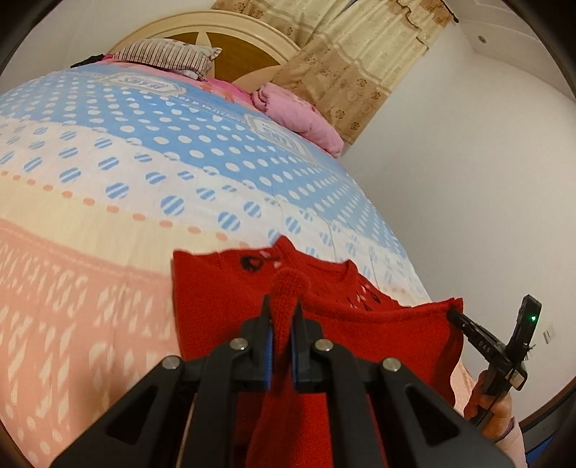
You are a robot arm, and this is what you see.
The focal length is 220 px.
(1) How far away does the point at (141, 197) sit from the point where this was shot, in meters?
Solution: 0.219 meters
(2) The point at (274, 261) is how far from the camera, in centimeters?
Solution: 27.4 centimeters
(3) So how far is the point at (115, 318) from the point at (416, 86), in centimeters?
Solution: 235.1 centimeters
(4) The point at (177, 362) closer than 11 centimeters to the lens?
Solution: Yes
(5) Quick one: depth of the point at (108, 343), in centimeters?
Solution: 11.3 centimeters
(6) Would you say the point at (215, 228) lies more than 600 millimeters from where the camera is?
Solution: No
